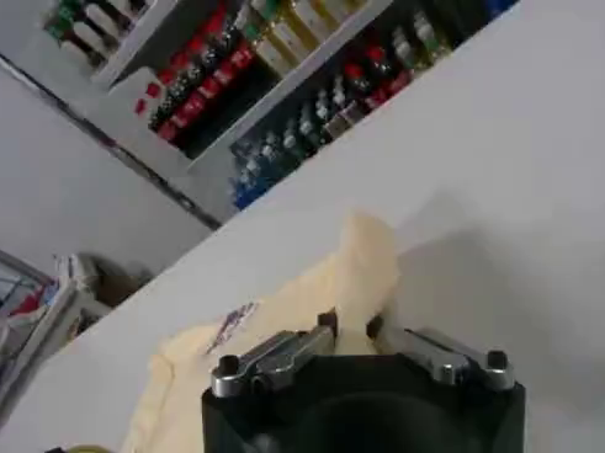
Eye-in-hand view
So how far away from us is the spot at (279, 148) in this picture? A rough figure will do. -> Approximately 135 centimetres.
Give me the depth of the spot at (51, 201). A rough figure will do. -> Approximately 242 centimetres.
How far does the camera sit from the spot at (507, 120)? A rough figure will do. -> Approximately 26 centimetres.
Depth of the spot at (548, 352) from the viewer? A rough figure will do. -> Approximately 15 centimetres.
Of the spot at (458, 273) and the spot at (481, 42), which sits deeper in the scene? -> The spot at (481, 42).
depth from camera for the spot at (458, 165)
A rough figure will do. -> Approximately 27 centimetres.
